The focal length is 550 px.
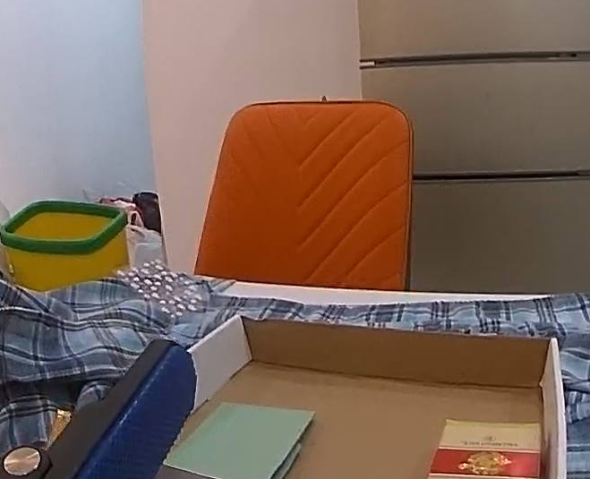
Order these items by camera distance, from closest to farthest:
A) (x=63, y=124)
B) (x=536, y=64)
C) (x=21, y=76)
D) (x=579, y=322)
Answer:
(x=579, y=322), (x=536, y=64), (x=21, y=76), (x=63, y=124)

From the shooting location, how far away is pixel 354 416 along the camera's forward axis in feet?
1.162

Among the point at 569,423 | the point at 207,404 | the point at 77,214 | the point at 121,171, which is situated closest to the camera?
the point at 569,423

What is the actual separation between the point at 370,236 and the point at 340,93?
1036mm

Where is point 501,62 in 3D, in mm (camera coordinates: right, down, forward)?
(402, -351, 991)

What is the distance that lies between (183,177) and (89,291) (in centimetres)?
146.9

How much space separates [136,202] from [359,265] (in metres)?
2.657

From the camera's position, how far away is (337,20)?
157.2 centimetres

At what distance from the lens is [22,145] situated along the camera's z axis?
276.1 centimetres

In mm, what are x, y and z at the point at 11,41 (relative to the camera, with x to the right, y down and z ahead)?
(-1596, -985, 2560)

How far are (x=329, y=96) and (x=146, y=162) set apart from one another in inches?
87.09

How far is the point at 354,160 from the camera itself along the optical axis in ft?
2.369

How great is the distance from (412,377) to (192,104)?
5.316 ft

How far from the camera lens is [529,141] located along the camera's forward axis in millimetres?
1020

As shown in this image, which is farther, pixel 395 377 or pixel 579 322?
pixel 579 322

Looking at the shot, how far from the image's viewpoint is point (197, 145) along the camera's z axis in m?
1.881

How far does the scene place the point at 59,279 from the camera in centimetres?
51.8

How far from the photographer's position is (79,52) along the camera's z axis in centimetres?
298.0

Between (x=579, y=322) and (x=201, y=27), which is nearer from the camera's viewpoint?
(x=579, y=322)

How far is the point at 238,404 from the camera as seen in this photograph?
37.0cm

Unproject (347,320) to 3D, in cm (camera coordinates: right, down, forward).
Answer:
(4.7, 7.4, 49.6)

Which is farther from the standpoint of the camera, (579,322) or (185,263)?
(185,263)

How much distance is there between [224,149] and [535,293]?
72.5 centimetres
